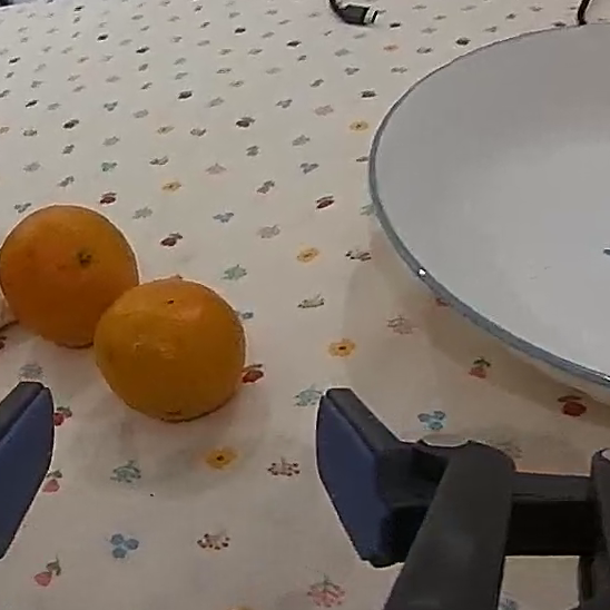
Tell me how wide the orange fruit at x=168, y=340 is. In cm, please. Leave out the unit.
3.9
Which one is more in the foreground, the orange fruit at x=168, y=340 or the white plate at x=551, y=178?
orange fruit
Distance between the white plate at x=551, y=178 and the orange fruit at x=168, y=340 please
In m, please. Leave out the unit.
0.152
